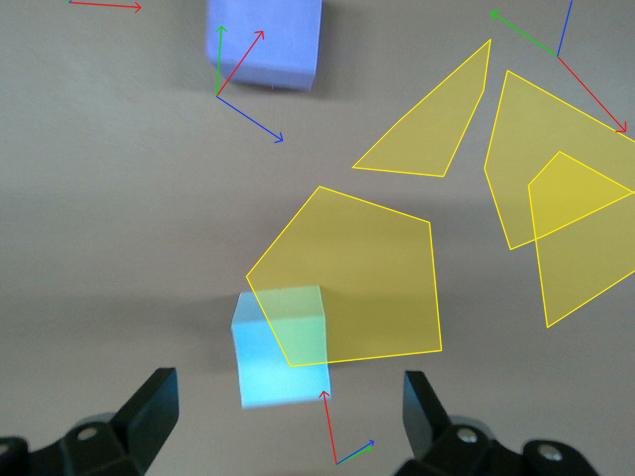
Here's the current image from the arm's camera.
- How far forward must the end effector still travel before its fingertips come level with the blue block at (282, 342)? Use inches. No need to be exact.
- Around 3 inches.
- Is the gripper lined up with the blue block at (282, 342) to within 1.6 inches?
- Yes.
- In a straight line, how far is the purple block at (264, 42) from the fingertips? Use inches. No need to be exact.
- Around 7 inches.
